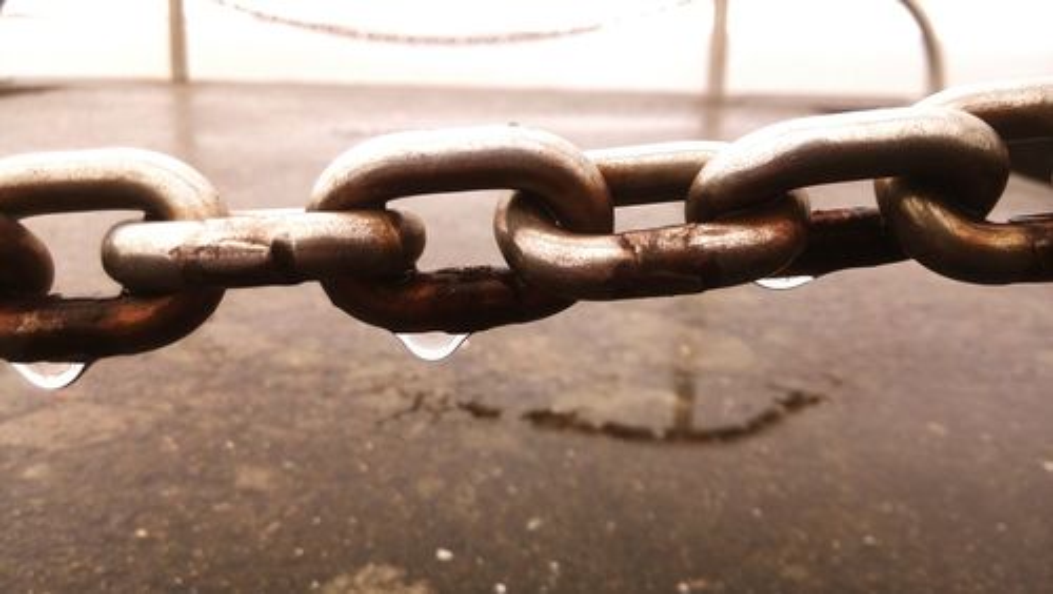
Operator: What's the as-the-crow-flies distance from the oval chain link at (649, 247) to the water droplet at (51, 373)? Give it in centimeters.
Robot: ~7.4 cm
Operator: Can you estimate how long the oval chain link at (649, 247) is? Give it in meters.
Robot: ~0.032 m
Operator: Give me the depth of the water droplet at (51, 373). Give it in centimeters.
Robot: ~17.1 cm
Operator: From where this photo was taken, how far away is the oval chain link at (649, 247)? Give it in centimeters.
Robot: ~15.0 cm
